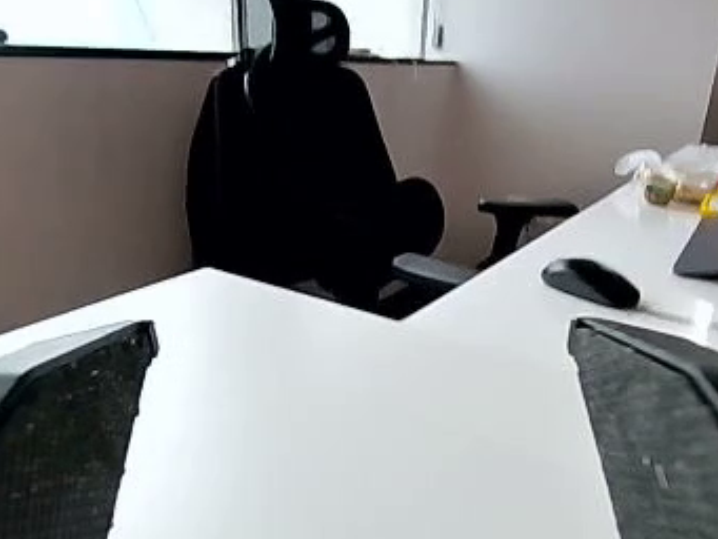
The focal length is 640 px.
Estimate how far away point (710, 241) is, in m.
0.823
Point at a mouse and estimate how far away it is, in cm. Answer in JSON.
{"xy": [596, 281], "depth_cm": 64.6}
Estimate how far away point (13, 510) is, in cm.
6.4
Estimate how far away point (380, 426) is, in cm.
42.2
